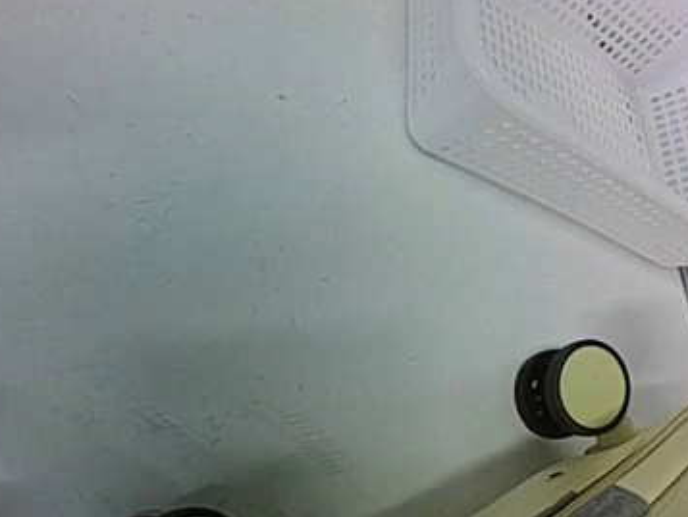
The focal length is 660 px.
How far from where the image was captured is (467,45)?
313 millimetres

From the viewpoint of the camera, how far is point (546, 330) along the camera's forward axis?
16.53 inches

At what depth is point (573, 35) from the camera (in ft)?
1.868

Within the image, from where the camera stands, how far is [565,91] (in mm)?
536

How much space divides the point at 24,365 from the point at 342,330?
158 millimetres

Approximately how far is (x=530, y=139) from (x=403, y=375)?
5.70 inches

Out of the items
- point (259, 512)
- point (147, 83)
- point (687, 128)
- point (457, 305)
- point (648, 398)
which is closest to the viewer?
point (259, 512)

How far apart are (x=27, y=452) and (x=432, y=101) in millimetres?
278

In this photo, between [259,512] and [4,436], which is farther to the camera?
[259,512]

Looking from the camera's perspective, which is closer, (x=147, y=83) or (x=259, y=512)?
(x=259, y=512)

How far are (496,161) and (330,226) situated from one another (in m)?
0.114

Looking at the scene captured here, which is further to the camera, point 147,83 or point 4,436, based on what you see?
point 147,83

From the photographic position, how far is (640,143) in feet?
1.894

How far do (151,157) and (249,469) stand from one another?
158mm

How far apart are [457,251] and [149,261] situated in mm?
189

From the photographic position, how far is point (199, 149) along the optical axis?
0.332 m

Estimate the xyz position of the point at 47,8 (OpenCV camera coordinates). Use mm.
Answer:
(-154, -137, 314)

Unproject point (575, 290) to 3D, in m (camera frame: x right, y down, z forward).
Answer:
(0.163, 0.020, 0.450)

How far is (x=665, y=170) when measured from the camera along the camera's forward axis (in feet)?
1.853

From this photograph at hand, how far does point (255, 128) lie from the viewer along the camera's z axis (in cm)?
35.4

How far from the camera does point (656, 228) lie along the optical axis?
0.434 m

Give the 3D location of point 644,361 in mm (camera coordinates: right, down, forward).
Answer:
(231, 74, 471)

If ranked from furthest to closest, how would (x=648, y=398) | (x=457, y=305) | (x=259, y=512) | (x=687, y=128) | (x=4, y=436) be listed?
(x=687, y=128), (x=648, y=398), (x=457, y=305), (x=259, y=512), (x=4, y=436)
